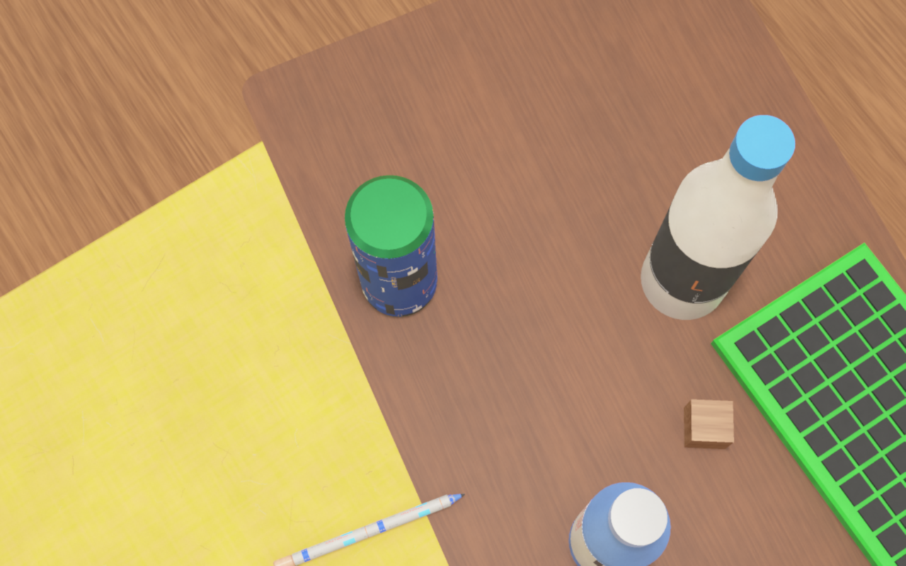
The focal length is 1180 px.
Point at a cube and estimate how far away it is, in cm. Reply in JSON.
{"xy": [708, 424], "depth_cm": 76.5}
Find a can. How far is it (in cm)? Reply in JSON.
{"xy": [393, 244], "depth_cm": 69.1}
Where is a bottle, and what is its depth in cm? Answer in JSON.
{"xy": [621, 528], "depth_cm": 62.7}
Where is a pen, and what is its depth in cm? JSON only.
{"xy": [368, 530], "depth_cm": 76.5}
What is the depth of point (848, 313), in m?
0.798
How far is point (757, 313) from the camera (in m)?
0.803
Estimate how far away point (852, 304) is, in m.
0.800
